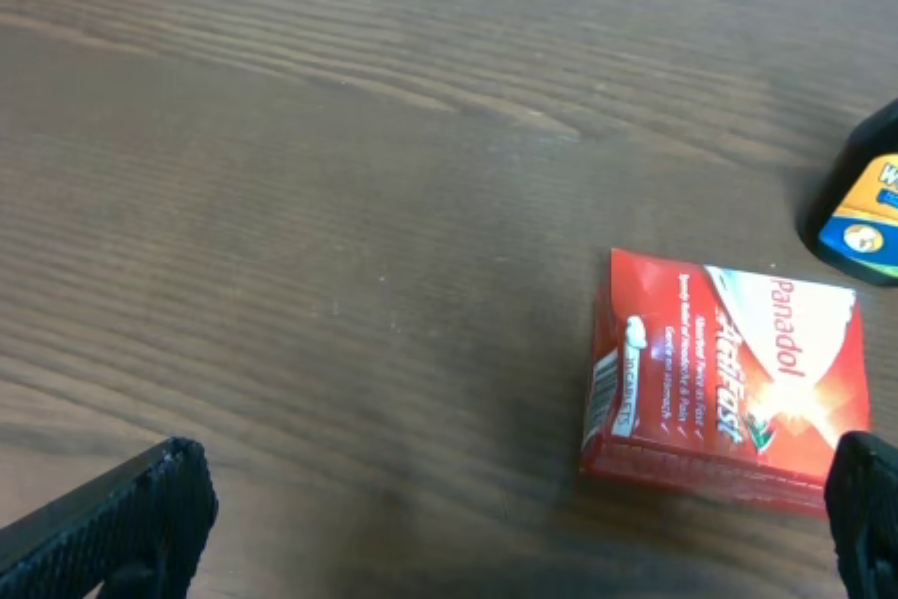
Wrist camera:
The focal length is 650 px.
The breadth of the red Panadol box seen at (728, 389) is about 8.3 centimeters.
The red Panadol box seen at (728, 389) is at a depth of 19.4 centimeters.
